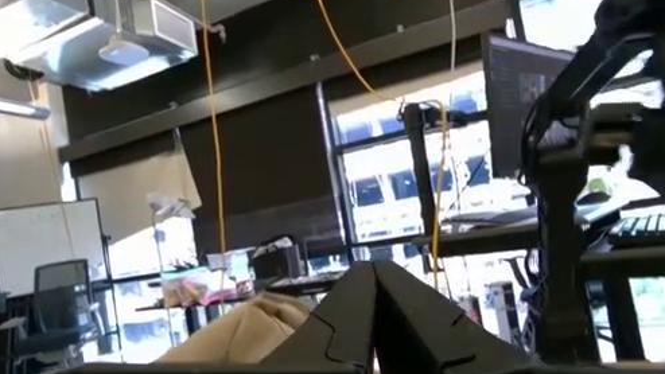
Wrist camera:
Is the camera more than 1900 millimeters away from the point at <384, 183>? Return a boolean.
true
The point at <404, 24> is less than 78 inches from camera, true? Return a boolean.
false
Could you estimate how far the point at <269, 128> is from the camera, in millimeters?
about 3522 millimeters
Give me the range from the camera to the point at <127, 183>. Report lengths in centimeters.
about 397.1 centimeters
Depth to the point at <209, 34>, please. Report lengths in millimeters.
about 3756 millimeters
